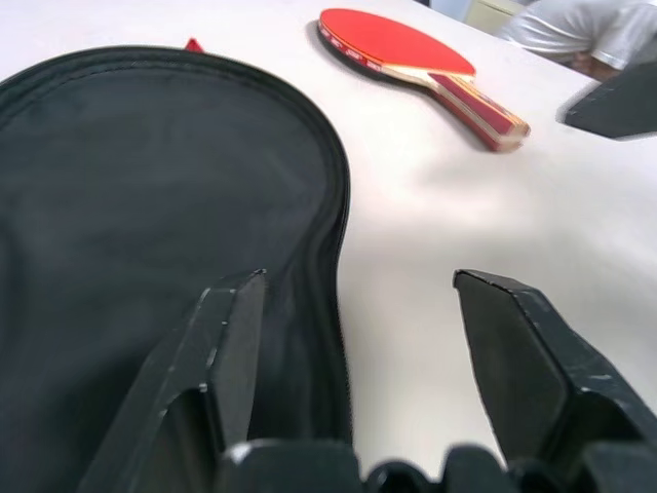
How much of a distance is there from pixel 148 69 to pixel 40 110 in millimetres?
68

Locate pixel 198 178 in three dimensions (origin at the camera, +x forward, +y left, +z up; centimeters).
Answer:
(19.5, 6.2, 3.3)

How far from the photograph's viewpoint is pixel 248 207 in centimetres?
19.0

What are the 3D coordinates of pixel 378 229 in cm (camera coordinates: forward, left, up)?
(21.1, -2.6, 0.9)

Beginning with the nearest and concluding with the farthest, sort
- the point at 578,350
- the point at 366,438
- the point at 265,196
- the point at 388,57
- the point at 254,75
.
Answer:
1. the point at 578,350
2. the point at 366,438
3. the point at 265,196
4. the point at 254,75
5. the point at 388,57

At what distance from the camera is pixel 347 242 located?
198 mm

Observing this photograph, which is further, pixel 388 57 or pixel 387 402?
pixel 388 57

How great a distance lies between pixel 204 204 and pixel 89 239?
1.92 inches

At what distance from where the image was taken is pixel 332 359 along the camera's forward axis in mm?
145

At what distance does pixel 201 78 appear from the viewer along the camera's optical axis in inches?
10.02

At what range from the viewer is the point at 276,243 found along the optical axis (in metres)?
0.18

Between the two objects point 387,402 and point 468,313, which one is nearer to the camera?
point 468,313

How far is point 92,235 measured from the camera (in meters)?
0.16

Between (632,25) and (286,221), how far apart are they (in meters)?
1.50

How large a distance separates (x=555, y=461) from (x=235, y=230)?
5.67 inches

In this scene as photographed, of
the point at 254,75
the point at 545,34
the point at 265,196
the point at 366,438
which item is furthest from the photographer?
the point at 545,34

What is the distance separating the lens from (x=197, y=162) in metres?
0.20

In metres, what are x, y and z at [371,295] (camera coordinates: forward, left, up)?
(0.178, -0.019, -0.021)

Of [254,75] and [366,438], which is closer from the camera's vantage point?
[366,438]

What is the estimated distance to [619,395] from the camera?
0.196 ft

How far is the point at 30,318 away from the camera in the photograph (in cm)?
13.2

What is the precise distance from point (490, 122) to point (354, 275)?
0.20 metres
